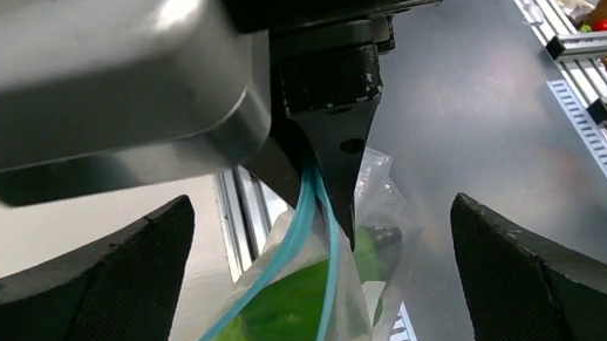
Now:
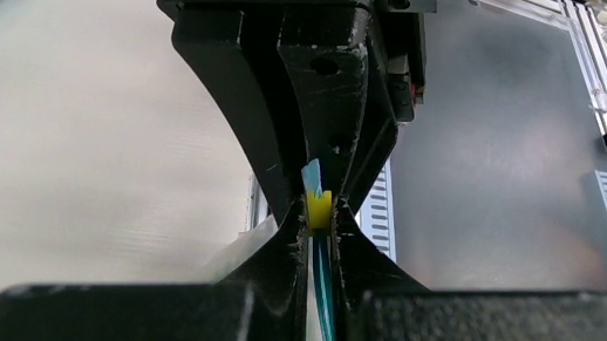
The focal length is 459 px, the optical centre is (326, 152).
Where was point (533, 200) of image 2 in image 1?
[494, 130]
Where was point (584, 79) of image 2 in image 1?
out of view
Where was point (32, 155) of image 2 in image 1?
[2, 249]
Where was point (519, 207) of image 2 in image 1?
[483, 141]
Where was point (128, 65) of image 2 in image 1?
hidden
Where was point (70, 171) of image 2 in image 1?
[43, 252]
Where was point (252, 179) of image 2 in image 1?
[219, 201]
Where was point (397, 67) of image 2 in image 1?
moved
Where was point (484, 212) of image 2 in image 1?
[450, 157]
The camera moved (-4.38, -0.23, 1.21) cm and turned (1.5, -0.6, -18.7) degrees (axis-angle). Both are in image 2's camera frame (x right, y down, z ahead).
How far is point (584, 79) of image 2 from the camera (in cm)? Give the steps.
In image 1: out of view, so can't triangulate
Depth by eye ≈ 75.6 cm
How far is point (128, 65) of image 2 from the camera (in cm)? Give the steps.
In image 1: hidden, so can't triangulate
Depth by eye ≈ 46.3 cm
